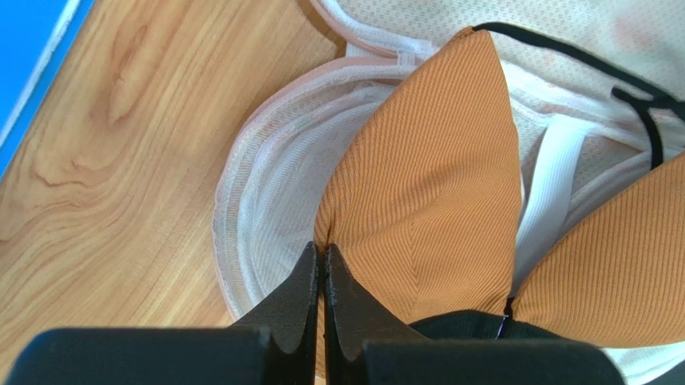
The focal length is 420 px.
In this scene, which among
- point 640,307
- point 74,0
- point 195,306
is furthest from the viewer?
point 195,306

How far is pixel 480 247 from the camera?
7.62 inches

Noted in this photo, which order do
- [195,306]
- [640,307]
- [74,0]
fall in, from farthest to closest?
[195,306]
[640,307]
[74,0]

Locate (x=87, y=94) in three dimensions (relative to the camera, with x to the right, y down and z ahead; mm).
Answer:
(-115, -44, 183)

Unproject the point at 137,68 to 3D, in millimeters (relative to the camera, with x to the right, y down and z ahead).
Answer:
(-92, -56, 183)

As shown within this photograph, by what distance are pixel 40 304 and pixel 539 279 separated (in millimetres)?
257

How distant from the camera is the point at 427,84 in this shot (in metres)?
0.155

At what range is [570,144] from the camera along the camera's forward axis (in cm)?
22.5

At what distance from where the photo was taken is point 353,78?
0.187 metres

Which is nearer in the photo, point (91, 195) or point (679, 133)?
point (91, 195)

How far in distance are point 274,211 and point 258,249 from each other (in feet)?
0.068

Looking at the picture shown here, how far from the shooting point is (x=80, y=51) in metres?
0.177

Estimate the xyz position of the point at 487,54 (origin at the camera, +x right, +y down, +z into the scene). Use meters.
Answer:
(0.055, -0.053, 0.162)

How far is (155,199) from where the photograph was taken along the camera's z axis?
0.667 feet

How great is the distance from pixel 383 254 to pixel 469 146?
56 millimetres

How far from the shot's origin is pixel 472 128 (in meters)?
0.170

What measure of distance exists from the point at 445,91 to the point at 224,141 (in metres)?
0.105

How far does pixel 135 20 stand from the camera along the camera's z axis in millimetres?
177

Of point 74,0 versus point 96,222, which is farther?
point 96,222

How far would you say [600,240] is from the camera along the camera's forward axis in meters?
0.199

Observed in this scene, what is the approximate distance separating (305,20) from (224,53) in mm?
40

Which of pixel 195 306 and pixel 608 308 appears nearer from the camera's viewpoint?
pixel 608 308

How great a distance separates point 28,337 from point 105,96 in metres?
0.139
